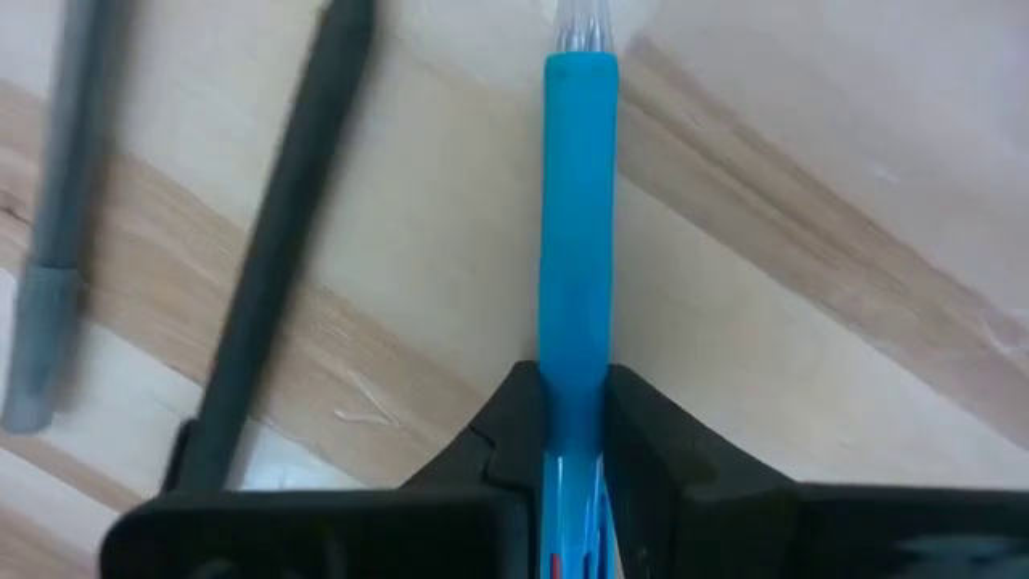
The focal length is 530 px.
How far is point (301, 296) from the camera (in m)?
0.109
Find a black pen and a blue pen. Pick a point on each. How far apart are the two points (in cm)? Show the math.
Black pen: pixel (264, 275), depth ≈ 10.2 cm
Blue pen: pixel (578, 209), depth ≈ 9.3 cm
Offset in the image plane ≈ 6.1 cm
Depth offset = 10.2 - 9.3 = 0.9 cm
Straight-line distance = √(offset in the image plane² + depth offset²) = √(6.1² + 0.9²) = 6.2 cm
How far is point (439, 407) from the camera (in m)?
0.112
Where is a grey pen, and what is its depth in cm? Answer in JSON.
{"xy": [47, 242], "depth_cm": 10.6}
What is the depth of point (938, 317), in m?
0.102
